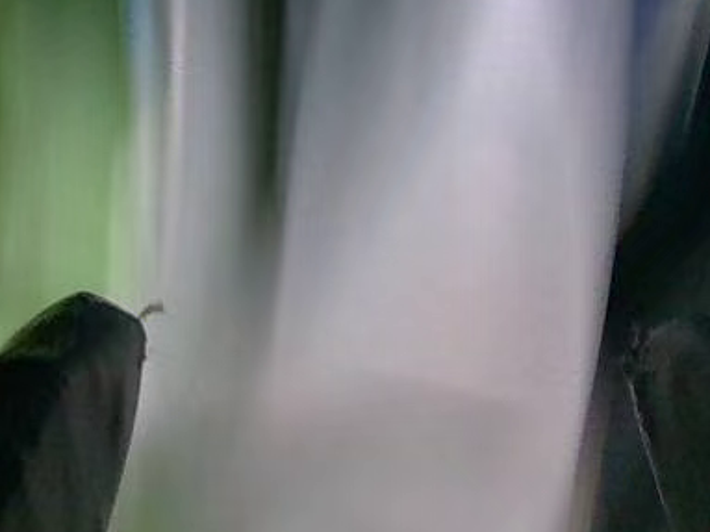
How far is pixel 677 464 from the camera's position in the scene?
9.2cm

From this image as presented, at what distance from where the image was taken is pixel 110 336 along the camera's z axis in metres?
0.087

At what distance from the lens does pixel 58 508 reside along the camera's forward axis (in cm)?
7.1

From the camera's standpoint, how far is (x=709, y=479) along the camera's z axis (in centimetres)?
8.4

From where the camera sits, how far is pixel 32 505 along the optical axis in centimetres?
6.5
